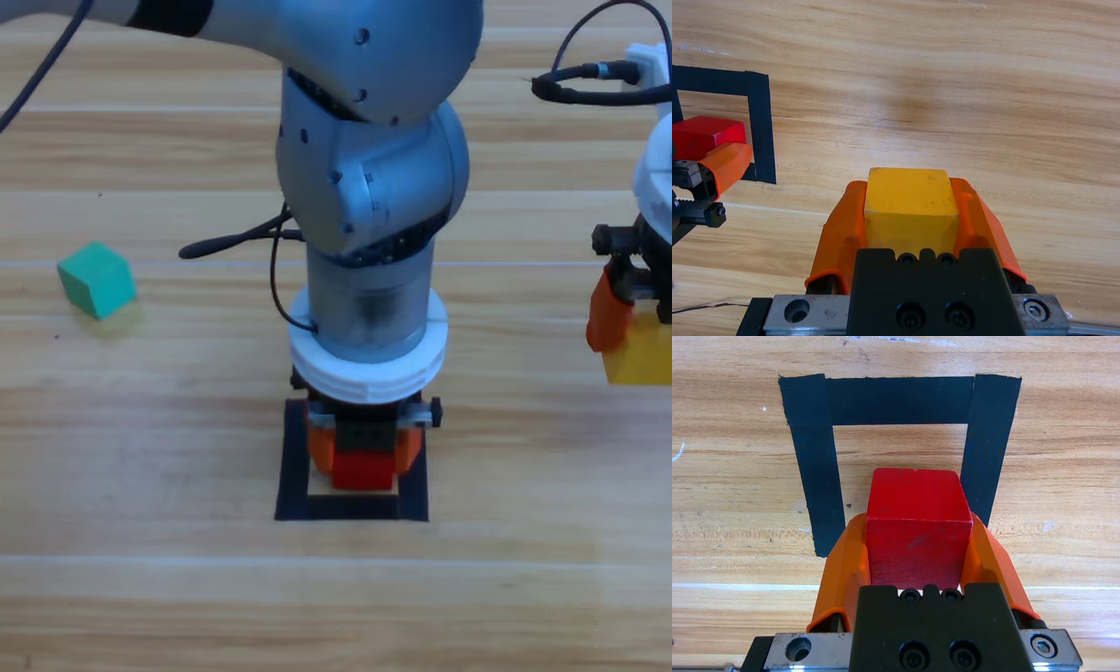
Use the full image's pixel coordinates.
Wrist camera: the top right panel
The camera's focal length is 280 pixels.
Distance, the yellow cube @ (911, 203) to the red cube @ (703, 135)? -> 7.0 in
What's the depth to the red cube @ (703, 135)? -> 8.1 in
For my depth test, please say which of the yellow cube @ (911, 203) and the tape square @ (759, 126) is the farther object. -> The tape square
